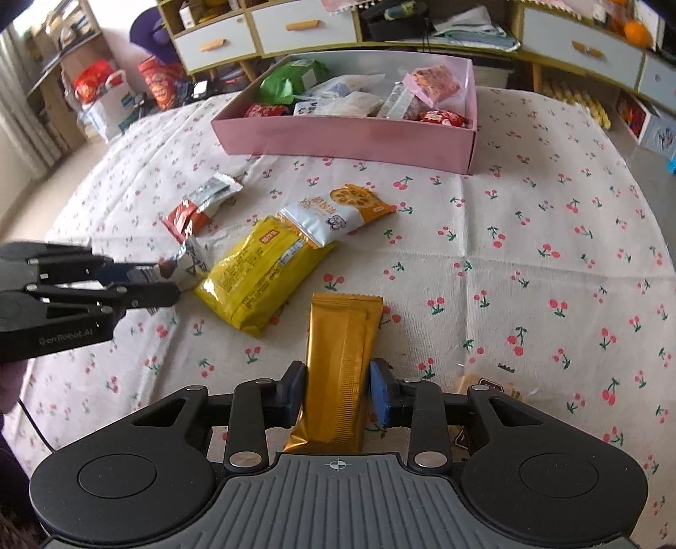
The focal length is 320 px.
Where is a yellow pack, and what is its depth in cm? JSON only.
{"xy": [257, 277], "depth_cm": 19.1}
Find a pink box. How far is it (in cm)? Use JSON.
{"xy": [381, 139], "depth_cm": 23.8}
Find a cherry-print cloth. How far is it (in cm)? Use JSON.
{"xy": [531, 271], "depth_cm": 18.3}
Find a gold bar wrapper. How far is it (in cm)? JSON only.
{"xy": [343, 321], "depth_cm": 13.9}
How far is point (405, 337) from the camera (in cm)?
17.7
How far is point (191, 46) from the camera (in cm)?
89.2
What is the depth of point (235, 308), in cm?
18.4
